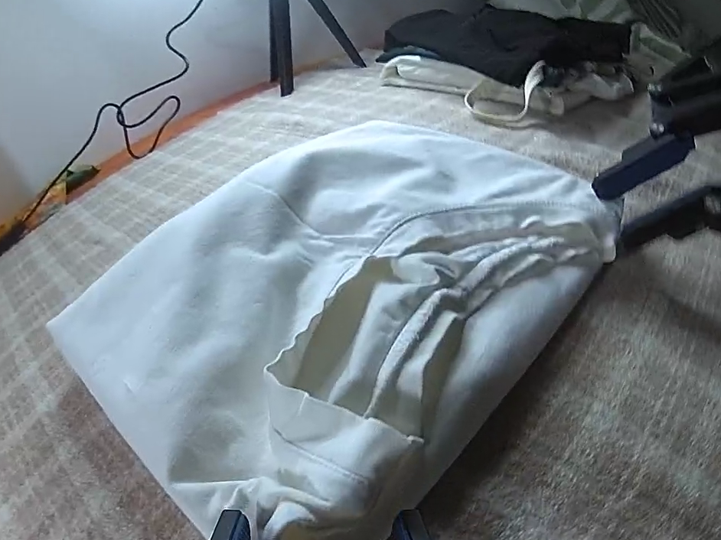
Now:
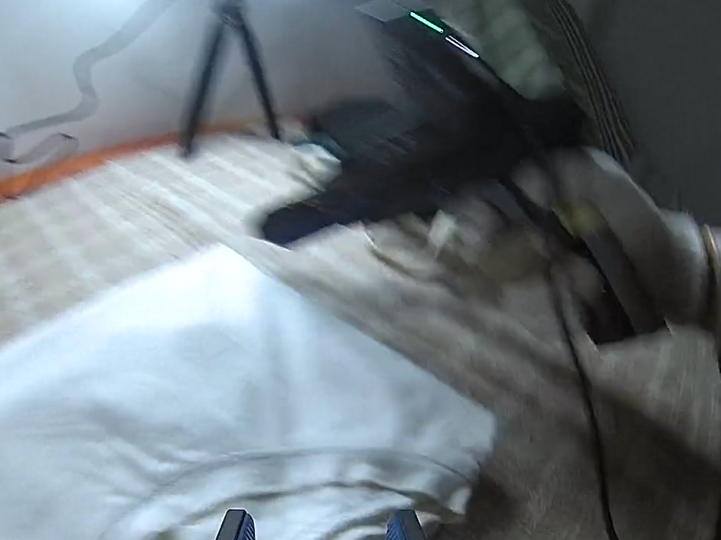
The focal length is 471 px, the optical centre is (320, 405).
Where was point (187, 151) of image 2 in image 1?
[287, 90]
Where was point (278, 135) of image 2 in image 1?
[363, 63]
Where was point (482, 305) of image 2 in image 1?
[582, 140]
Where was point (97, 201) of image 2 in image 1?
[225, 137]
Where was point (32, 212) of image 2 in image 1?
[167, 158]
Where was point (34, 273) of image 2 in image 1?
[193, 189]
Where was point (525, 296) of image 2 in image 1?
[621, 133]
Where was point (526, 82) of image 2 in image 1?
out of view
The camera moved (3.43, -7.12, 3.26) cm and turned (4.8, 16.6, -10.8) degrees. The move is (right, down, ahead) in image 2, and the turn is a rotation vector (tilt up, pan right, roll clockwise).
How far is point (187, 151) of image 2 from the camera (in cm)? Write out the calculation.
Match in image 1: (287, 90)
Lens distortion: too large to triangulate
Estimated depth ≈ 40.7 cm
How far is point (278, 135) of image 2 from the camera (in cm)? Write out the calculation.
Match in image 1: (363, 63)
Lens distortion: too large to triangulate
Estimated depth ≈ 47.3 cm
